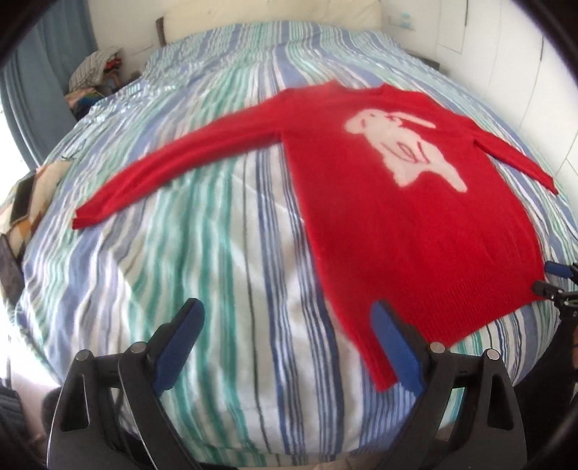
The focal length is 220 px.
[request] Estimate depth: the red sweater near 397,224. (in cm)
[reply] Roughly 17.8 cm.
[request] Estimate depth: pixel 339,219. (in cm)
[reply] Roughly 18.4 cm.
[request] Estimate depth: pixel 170,177. (in cm)
[reply] Roughly 24.1 cm.
[request] Estimate depth: pixel 410,82. (in cm)
[reply] Roughly 41.6 cm.
